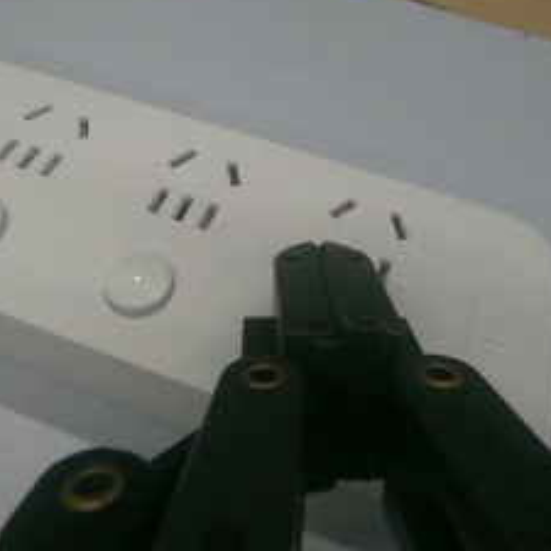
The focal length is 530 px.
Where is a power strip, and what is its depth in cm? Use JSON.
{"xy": [45, 214], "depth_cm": 12.2}
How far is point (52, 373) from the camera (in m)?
0.128
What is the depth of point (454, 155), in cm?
18.3
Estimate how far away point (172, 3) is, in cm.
22.4
